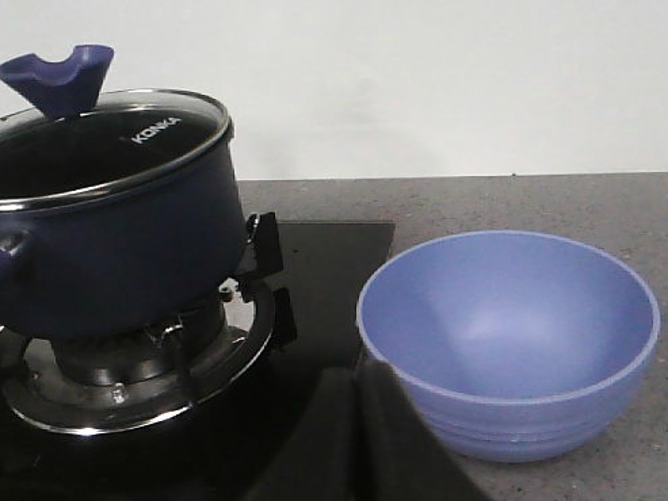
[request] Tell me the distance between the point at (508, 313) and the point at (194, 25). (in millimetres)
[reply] 400
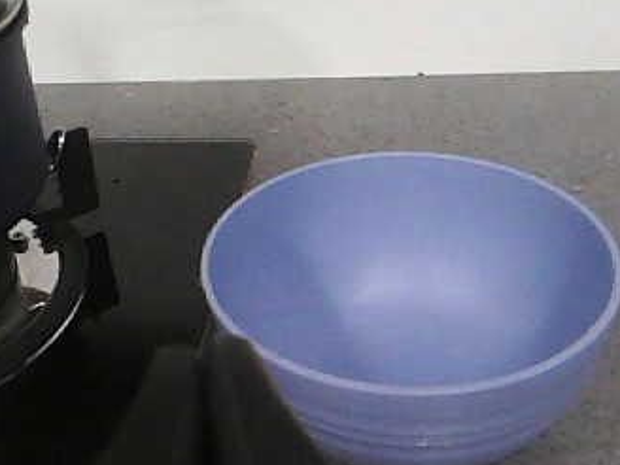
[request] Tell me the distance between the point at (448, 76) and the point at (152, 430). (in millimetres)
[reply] 570
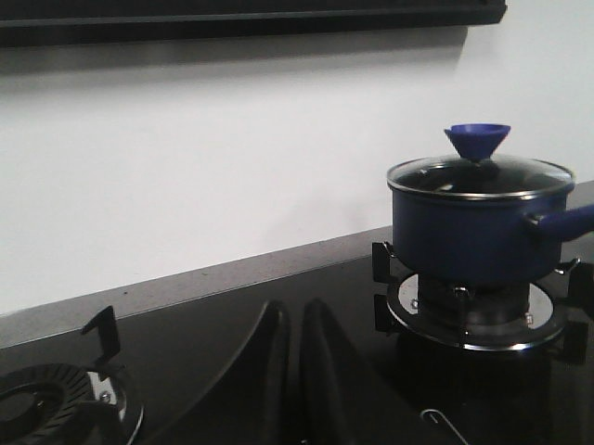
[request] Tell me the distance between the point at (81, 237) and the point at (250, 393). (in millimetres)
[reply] 580
